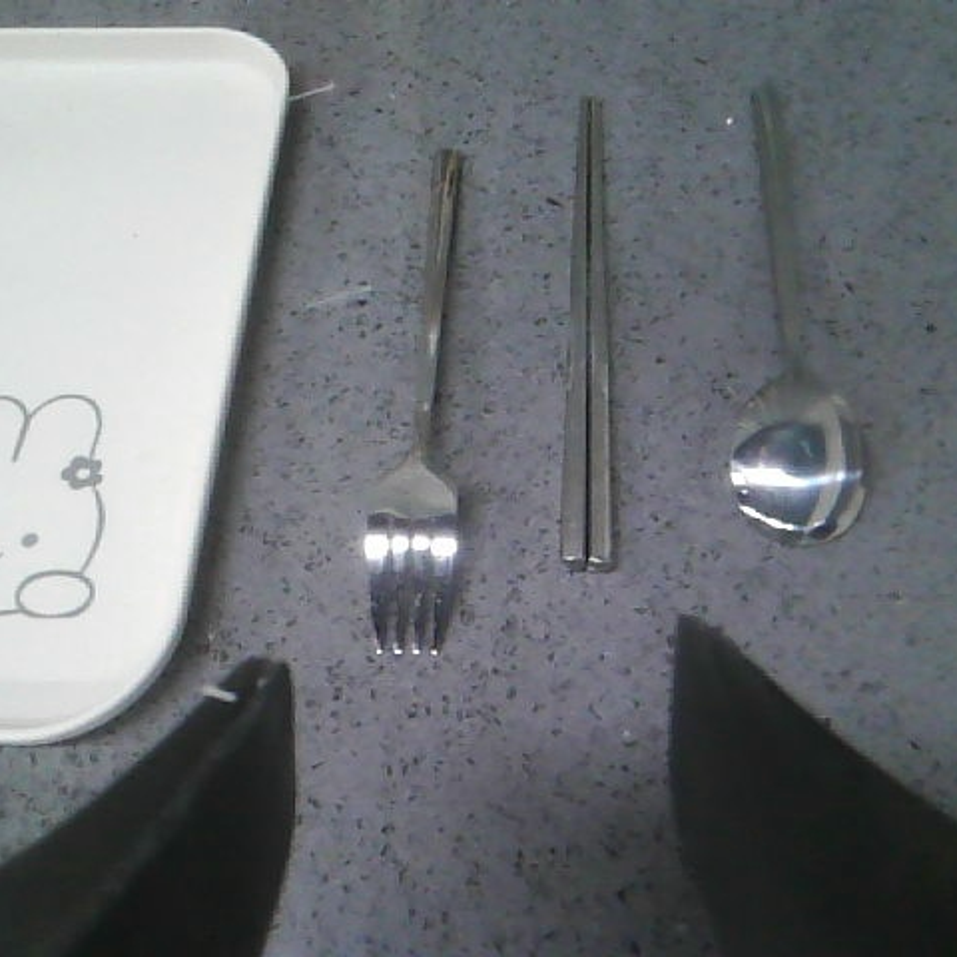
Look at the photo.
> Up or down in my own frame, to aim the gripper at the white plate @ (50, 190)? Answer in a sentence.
Go up.
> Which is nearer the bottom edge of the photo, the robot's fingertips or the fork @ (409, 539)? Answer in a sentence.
The robot's fingertips are nearer the bottom of the photo than the fork @ (409, 539).
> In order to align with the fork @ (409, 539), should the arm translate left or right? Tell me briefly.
Left for the fork @ (409, 539).
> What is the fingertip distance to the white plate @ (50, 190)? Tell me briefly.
Looks like 11.7 inches.
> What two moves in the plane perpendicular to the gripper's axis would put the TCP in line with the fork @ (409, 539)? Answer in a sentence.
Move the gripper 0.8 inches left and 1.7 inches down.
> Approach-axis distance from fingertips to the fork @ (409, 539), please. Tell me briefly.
About 5.7 inches, forward only.
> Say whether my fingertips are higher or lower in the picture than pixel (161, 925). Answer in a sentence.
In the picture, the fingertips appear higher than pixel (161, 925).
